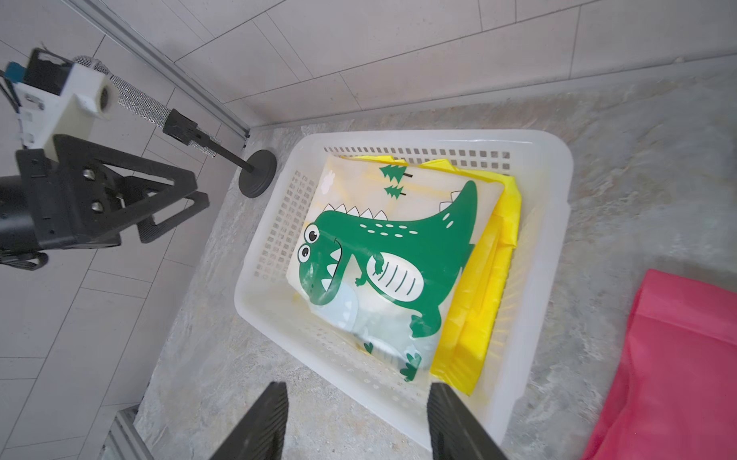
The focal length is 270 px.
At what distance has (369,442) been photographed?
334mm

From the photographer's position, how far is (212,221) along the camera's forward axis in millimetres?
757

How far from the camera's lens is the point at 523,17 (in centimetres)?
31.9

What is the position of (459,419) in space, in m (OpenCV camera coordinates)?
(0.025, 0.048, 0.073)

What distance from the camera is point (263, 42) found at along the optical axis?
47.2 centimetres

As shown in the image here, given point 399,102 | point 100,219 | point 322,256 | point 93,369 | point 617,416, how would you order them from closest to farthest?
1. point 100,219
2. point 617,416
3. point 322,256
4. point 399,102
5. point 93,369

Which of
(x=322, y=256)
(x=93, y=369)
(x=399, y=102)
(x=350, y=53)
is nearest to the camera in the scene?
(x=322, y=256)

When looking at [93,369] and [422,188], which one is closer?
[422,188]

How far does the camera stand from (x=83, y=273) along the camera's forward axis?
55.4 centimetres

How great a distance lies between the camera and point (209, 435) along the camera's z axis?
467 mm

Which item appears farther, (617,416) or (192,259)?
(192,259)

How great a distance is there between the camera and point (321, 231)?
0.367 m

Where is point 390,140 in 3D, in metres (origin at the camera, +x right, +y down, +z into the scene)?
(0.026, -0.101, 0.331)

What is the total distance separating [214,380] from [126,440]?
0.976ft

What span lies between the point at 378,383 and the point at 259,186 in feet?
1.622

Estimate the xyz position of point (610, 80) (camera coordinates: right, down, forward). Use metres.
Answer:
(0.288, -0.166, 0.335)

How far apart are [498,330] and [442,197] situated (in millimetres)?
139

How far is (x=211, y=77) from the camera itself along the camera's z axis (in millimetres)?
620

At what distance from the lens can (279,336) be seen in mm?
329

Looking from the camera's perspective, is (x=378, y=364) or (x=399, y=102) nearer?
(x=378, y=364)

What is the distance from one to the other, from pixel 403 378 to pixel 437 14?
404 mm

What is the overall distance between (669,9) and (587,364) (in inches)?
13.20

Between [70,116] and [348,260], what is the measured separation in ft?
0.935
